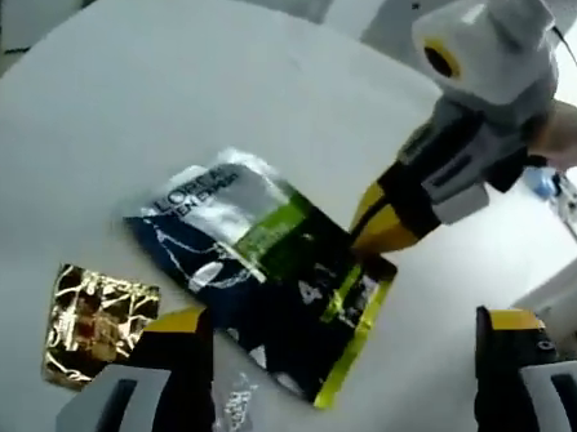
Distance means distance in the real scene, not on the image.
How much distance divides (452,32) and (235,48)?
368mm

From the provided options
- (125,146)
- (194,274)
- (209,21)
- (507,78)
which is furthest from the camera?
(209,21)

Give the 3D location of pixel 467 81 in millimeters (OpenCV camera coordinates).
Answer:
(87, -67, 102)

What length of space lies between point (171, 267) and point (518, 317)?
0.170 m

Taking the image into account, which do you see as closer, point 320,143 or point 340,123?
point 320,143

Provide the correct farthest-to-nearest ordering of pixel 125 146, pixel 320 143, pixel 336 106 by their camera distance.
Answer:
pixel 336 106 > pixel 320 143 > pixel 125 146

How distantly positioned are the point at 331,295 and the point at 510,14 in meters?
0.181

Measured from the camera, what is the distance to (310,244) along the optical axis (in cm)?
18.0

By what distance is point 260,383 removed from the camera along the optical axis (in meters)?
0.115

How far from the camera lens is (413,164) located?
0.163m

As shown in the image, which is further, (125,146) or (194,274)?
(125,146)

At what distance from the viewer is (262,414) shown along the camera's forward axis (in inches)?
4.12

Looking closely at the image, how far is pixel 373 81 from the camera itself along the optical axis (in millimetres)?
534

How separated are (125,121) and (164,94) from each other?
2.28 inches

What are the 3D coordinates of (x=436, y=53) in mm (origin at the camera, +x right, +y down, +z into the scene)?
(72, -82, 105)

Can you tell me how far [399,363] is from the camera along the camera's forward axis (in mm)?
143

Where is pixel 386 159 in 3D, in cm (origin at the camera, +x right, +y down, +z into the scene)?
(11.7, -6.8, 30.7)

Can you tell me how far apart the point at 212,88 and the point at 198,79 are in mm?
25

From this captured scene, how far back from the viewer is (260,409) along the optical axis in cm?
10.6

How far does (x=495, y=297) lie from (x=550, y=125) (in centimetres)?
19.7

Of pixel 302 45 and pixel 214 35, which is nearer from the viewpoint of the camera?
pixel 214 35

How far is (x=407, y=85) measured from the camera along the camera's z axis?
26.81 inches

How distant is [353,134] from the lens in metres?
0.312
